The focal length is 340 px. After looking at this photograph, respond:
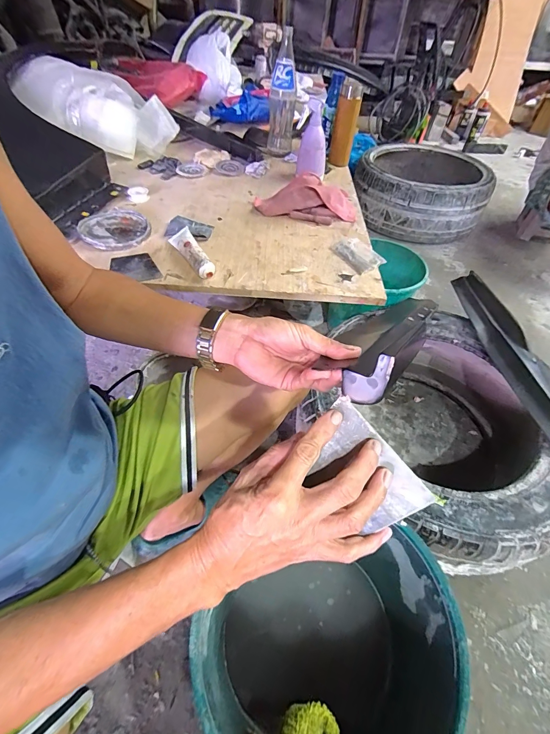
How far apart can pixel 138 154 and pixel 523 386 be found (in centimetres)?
122.2

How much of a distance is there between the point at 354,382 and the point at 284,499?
0.11 meters

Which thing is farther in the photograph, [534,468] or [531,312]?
[531,312]

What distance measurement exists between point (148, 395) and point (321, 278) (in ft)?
1.36

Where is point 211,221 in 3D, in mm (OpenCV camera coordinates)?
(-157, -361, 834)

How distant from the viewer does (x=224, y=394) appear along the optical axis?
521mm

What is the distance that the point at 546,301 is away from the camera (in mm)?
1300

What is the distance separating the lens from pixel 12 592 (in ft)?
1.09

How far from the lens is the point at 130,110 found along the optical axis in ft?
3.16

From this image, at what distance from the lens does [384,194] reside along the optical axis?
4.925 feet

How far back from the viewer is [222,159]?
1040 mm

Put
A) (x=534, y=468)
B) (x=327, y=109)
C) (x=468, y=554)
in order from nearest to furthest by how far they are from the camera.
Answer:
(x=468, y=554) < (x=534, y=468) < (x=327, y=109)

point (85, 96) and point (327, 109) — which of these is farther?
point (327, 109)

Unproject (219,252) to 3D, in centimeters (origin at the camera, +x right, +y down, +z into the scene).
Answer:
(-12.4, -25.5, 74.9)

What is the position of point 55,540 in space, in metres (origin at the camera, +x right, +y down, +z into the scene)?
(-0.233, 0.184, 0.356)

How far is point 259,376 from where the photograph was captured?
338 millimetres

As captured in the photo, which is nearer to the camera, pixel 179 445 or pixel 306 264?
pixel 179 445

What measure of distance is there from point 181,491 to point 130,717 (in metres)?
0.37

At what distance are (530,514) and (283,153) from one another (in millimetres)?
1158

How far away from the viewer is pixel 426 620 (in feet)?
1.44

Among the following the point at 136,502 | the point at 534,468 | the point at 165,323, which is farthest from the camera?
the point at 534,468

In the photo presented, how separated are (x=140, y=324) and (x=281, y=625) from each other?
1.713 ft

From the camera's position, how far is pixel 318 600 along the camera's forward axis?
0.57 m
